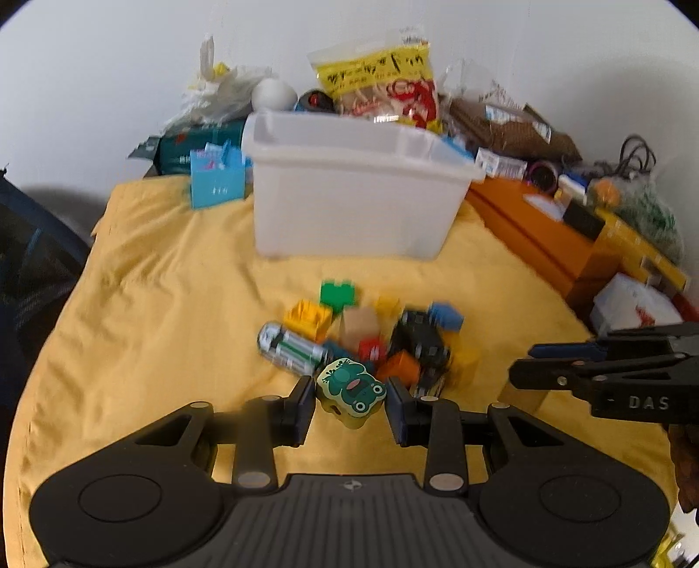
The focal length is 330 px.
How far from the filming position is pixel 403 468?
201 mm

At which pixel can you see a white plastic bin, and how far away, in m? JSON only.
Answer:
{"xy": [350, 209], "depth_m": 0.336}

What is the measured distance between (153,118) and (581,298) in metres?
0.928

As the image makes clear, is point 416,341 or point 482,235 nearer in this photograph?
point 416,341

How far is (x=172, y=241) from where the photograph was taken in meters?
0.351

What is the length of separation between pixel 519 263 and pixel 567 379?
0.334 metres

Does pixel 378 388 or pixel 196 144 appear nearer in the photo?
pixel 378 388

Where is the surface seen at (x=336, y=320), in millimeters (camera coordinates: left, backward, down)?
(11, -293, 9)

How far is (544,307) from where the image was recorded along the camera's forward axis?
367 mm

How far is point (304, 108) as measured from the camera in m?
0.549

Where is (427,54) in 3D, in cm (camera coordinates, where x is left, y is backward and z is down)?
(-17.9, -55.0, -57.6)

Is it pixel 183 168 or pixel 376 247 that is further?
pixel 183 168

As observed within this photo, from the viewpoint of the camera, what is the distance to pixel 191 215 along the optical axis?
402mm

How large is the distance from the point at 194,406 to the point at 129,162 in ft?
2.688

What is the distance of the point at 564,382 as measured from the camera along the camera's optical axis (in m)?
0.155

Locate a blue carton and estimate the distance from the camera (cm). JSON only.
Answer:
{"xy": [216, 183], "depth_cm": 40.7}

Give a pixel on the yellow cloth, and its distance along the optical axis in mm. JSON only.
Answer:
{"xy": [152, 327], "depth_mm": 249}

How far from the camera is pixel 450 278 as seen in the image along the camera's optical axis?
1.259 ft

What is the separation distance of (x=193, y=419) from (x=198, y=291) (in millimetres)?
233

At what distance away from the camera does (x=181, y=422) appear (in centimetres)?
8.3
